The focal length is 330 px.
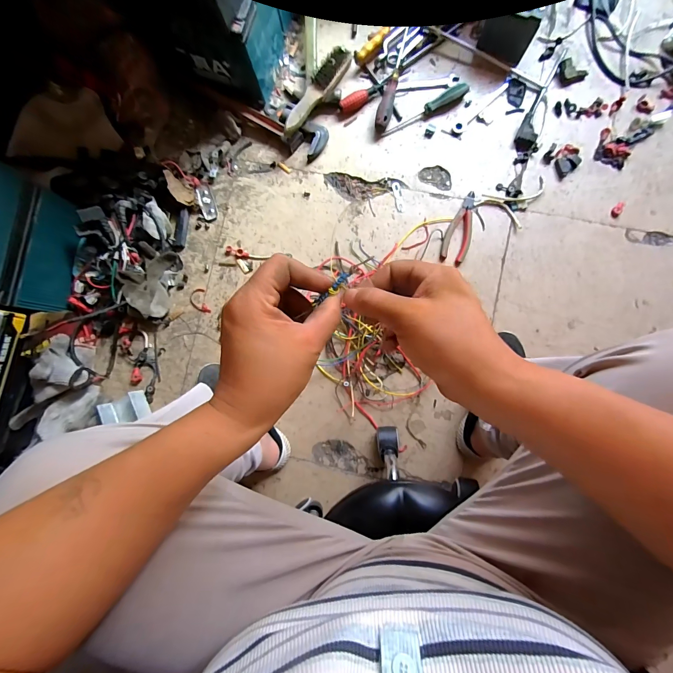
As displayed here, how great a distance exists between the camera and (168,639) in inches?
10.28

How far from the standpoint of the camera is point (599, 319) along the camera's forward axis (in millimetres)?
654

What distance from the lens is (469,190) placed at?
27.30 inches

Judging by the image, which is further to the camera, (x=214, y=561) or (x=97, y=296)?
(x=97, y=296)

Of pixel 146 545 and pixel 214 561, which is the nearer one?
pixel 146 545

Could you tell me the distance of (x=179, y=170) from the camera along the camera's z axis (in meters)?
0.718

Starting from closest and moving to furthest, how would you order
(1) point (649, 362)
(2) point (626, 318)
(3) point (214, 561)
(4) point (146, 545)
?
(4) point (146, 545)
(1) point (649, 362)
(3) point (214, 561)
(2) point (626, 318)

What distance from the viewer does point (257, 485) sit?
0.682 meters

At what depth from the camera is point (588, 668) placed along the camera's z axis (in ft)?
0.514

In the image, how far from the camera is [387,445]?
0.629m

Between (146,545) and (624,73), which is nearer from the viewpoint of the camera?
(146,545)

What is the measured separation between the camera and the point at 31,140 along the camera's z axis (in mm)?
624

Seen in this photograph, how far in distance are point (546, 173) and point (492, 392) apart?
2.272ft

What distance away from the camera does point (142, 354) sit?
704 millimetres

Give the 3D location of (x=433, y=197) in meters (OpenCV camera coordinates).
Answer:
(0.203, -0.291, 0.699)

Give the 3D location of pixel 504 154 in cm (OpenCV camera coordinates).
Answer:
(34.8, -37.7, 69.5)

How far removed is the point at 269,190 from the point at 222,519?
2.098 ft

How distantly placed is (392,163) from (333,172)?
0.127m

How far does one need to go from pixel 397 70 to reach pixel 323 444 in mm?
788

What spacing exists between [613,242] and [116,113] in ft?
3.357

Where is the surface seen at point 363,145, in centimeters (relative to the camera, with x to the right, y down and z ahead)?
(5.9, -40.9, 71.7)

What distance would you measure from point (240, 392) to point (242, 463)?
1.082ft

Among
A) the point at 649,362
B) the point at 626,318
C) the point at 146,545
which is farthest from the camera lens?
the point at 626,318
